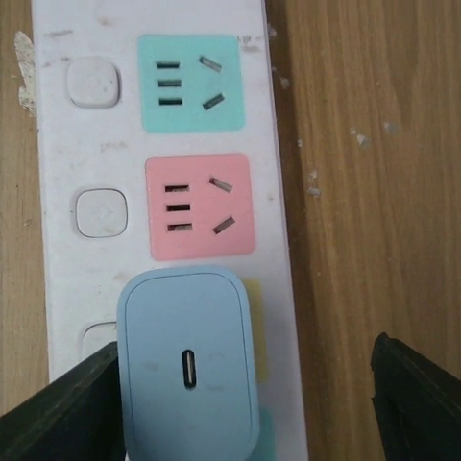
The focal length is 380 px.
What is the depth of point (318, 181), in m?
0.16
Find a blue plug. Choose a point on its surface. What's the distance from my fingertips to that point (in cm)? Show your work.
Where the fingertips would meet: at (255, 361), depth ≈ 9.6 cm
Blue plug: at (189, 369), depth ≈ 7.8 cm
Ahead = object depth − fingertip depth = 7.8 − 9.6 = -1.8 cm
Right of the fingertips ≈ -1.4 cm
Down from the fingertips ≈ -0.4 cm
Distance = √(ahead² + right² + down²) = √((-1.8)² + (-1.4)² + (-0.4)²) = 2.3 cm
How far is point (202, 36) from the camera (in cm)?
12.6
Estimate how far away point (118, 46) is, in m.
0.12
